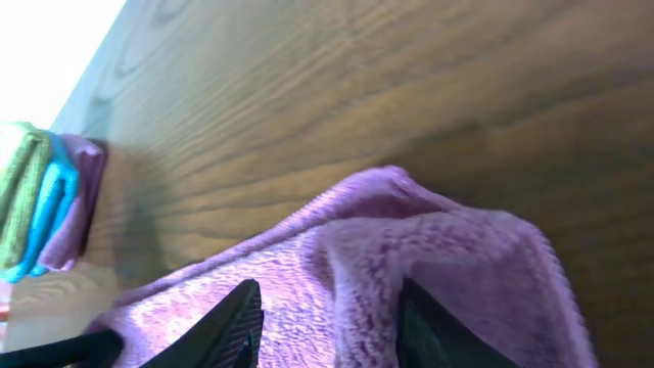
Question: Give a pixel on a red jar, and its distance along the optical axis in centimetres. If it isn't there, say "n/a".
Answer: n/a

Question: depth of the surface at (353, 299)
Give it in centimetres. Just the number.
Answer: 9.2

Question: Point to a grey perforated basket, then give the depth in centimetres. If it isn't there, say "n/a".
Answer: n/a

